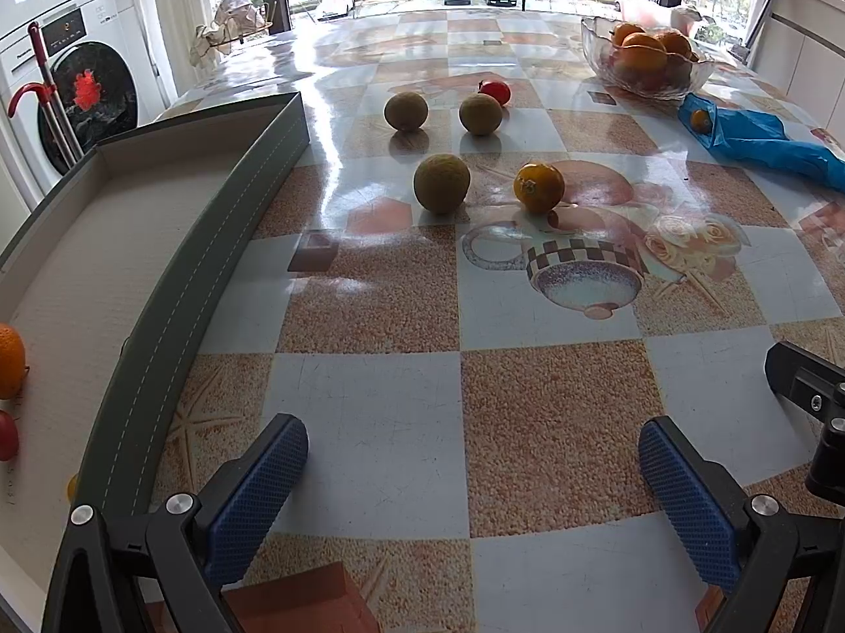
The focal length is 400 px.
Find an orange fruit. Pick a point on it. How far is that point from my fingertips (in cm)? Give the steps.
Where the fingertips would meet: at (471, 409), depth: about 13.1 cm
Orange fruit: at (539, 185), depth: about 17.0 cm
Forward = object depth - fingertip depth = 17.0 - 13.1 = 3.9 cm
Right of the fingertips: about 3.0 cm
Down from the fingertips: about -8.7 cm
Distance = sqrt(forward^2 + right^2 + down^2) = sqrt(3.9^2 + 3.0^2 + (-8.7)^2) = 10.0 cm
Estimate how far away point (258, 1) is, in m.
1.160
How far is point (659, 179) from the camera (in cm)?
20.6
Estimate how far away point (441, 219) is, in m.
0.178
